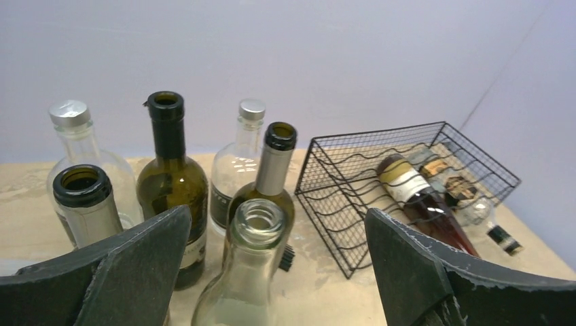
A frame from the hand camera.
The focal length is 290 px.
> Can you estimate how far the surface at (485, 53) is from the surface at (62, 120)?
Approx. 86.2 cm.
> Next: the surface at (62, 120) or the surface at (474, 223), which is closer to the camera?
The surface at (62, 120).
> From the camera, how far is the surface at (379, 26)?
Approx. 57.6 cm.
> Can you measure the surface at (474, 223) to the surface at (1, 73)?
Approx. 86.1 cm.
